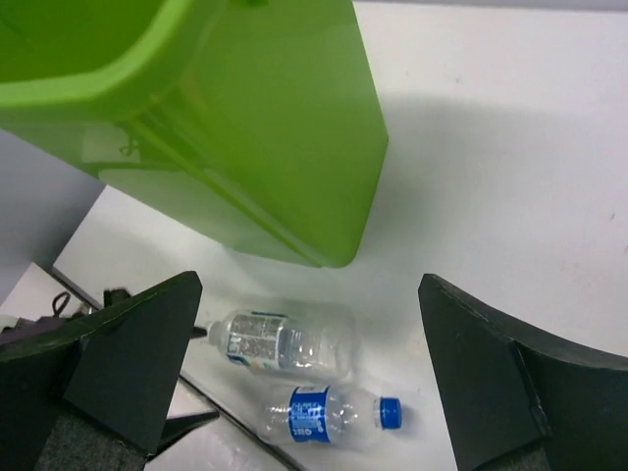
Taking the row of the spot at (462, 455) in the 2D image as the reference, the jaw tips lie above it.
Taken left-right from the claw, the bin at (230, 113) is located 0.05 m left.
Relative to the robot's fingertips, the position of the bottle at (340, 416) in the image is lower.
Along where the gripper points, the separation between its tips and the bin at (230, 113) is 0.13 m.
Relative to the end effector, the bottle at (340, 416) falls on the right.
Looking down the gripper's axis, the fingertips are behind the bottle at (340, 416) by 0.03 m.
